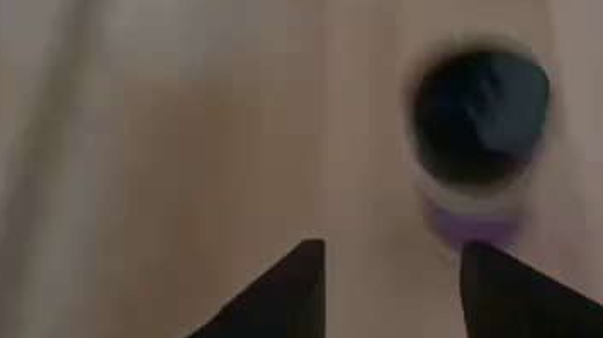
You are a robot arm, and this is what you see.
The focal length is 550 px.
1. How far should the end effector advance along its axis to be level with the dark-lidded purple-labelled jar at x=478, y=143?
71 mm
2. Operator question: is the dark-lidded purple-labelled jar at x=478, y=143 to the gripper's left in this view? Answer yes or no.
no
